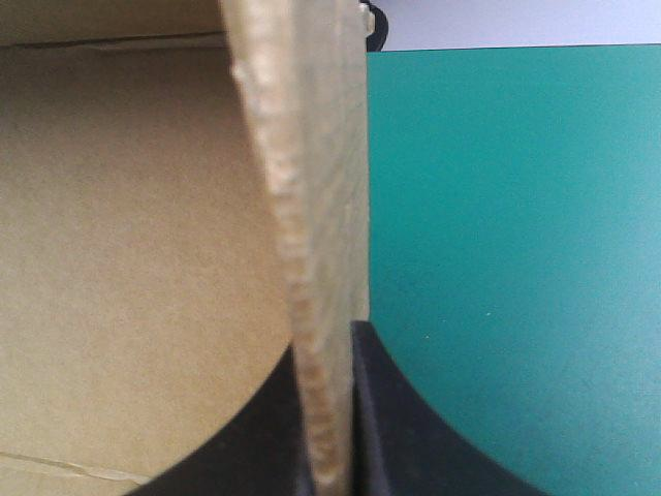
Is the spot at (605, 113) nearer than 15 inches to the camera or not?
no
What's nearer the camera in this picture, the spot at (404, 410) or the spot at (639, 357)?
the spot at (404, 410)
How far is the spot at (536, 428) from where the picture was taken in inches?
16.0 inches
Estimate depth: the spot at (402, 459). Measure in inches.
2.7 inches
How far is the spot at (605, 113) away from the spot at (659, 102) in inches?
1.7 inches
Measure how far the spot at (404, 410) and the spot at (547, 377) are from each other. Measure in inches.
15.2 inches
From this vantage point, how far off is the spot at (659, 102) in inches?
18.7 inches
